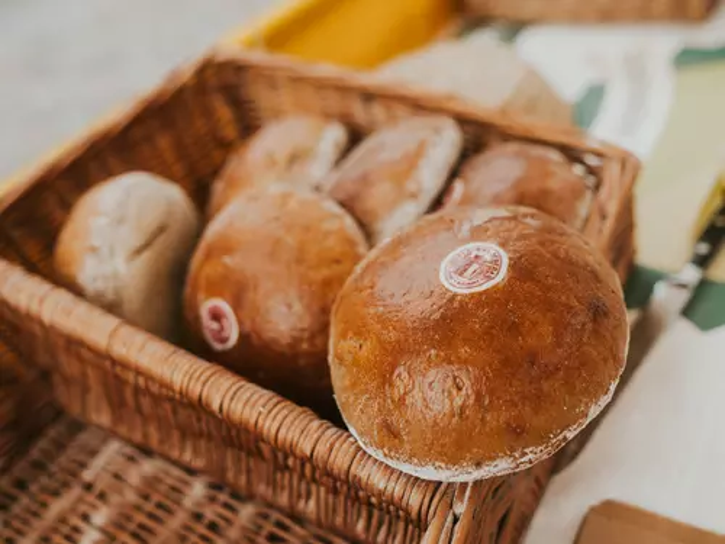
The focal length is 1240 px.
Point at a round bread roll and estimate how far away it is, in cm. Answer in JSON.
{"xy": [477, 344], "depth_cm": 52.5}
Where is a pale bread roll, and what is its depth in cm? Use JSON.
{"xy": [131, 248], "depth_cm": 67.5}
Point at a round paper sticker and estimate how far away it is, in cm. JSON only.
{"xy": [473, 267], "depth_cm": 55.0}
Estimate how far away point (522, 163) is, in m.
0.671
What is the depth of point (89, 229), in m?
0.673
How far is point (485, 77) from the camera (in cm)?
85.0
